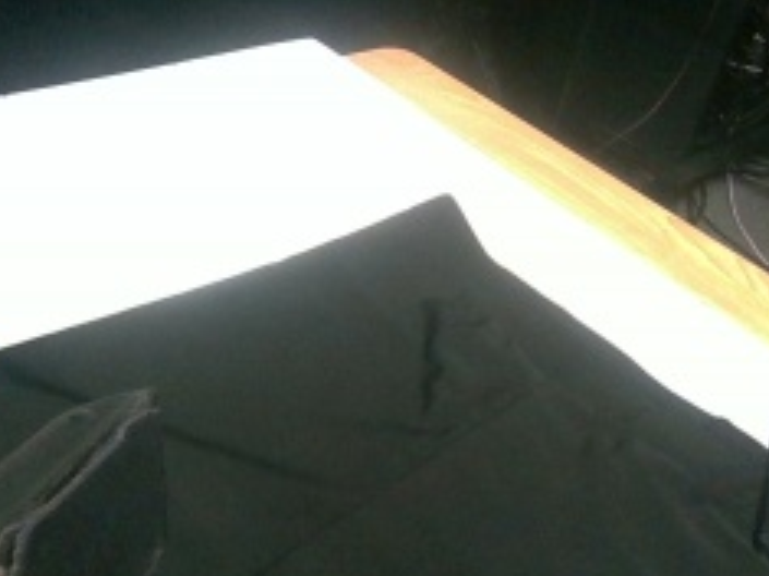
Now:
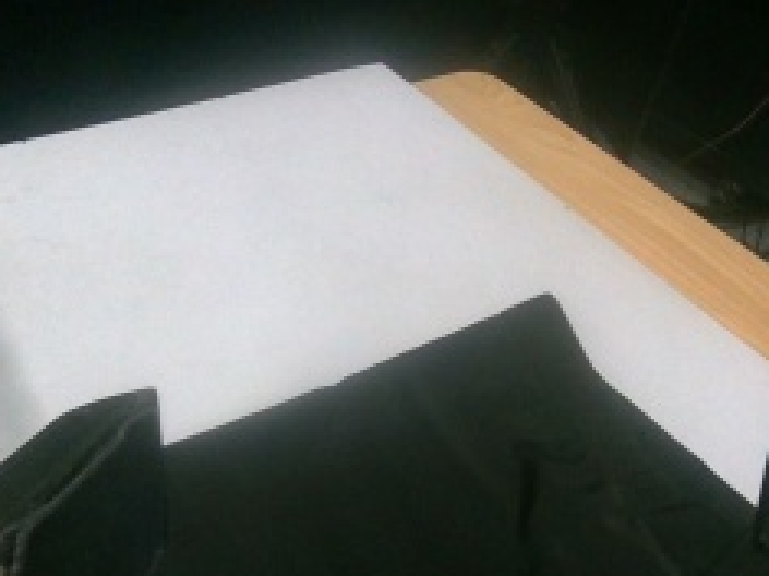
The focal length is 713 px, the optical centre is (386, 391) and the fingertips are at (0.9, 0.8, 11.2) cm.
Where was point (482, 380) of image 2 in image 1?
[396, 256]
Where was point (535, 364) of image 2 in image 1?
[437, 246]
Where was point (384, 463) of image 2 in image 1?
[320, 310]
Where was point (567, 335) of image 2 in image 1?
[463, 224]
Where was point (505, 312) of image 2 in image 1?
[413, 208]
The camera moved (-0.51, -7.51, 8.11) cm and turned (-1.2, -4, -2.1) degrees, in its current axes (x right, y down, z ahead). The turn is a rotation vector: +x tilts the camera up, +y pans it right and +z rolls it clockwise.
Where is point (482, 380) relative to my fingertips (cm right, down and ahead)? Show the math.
Match in image 1: (396, 256)
Lens distortion: small
Corrected for the turn = (396, 256) rotated by (1.2, 4, 2.1) degrees = (451, 241)
Shift in y = 241 - 380 = -139 px
Pixels from centre = 241 - 391 = -150 px
Depth = (focal length * move down - pixels from centre * move ahead) / shift = (713 * (-7.51) - (-150) * 8.11) / (-139) = (-5354.63 - (-1216.5)) / (-139) = -4138.13 / (-139) = 29.8 cm
Right of the camera = (x - centre x) * depth / focal length = (482 - 386) * 29.8 / 713 = 4.0 cm
Down from the camera = (y - centre y) * depth / focal length = (380 - 391) * 29.8 / 713 = -0.5 cm
From the fingertips = (right, down, depth) - fingertips = (4.0, -0.5, 29.8) - (0.9, 0.8, 11.2) = (3.1, -1.3, 18.6) cm
If I closed now, would that point be between the fingertips? no
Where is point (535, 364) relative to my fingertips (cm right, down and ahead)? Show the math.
Match in image 1: (437, 246)
Lens distortion: small
Corrected for the turn = (437, 246) rotated by (1.2, 4, 2.1) degrees = (493, 232)
Shift in y = 232 - 364 = -132 px
Pixels from centre = 232 - 391 = -159 px
Depth = (focal length * move down - pixels from centre * move ahead) / shift = (713 * (-7.51) - (-159) * 8.11) / (-132) = (-5354.63 - (-1289.49)) / (-132) = -4065.14 / (-132) = 30.8 cm
Right of the camera = (x - centre x) * depth / focal length = (535 - 386) * 30.8 / 713 = 6.4 cm
Down from the camera = (y - centre y) * depth / focal length = (364 - 391) * 30.8 / 713 = -1.2 cm
From the fingertips = (right, down, depth) - fingertips = (6.4, -1.2, 30.8) - (0.9, 0.8, 11.2) = (5.5, -2.0, 19.6) cm
If I closed now, would that point be between the fingertips? no
